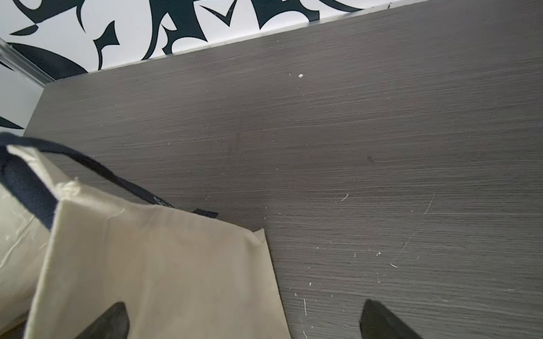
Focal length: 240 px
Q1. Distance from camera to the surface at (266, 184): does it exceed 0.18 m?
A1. yep

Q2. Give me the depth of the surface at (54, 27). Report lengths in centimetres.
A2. 53.4 cm

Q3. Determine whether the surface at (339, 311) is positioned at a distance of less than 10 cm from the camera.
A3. nope

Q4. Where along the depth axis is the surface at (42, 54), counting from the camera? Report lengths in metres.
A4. 0.607 m

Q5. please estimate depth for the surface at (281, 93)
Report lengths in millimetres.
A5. 423 mm

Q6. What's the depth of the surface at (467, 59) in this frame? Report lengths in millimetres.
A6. 358 mm

